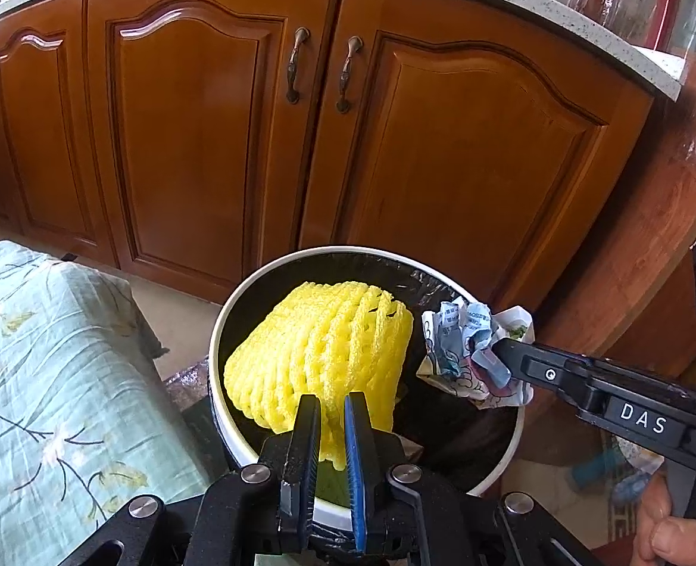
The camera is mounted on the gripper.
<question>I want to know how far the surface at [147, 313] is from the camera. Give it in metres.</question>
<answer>0.777 m or so.</answer>
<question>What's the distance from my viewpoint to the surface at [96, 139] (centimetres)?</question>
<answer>Its depth is about 56.6 cm.</answer>
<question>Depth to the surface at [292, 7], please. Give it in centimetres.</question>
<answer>Depth: 38.2 cm.</answer>
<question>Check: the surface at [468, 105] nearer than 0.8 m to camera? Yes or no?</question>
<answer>Yes</answer>
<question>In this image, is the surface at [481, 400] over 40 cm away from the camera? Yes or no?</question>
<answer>No</answer>
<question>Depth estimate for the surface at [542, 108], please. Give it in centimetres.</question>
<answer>Its depth is about 40.7 cm.</answer>
